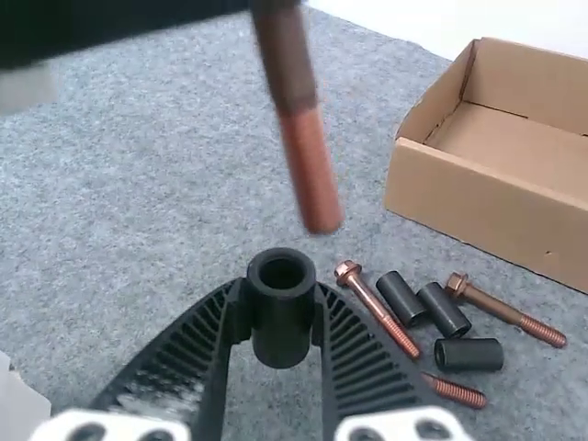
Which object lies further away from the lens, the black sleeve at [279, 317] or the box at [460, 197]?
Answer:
the box
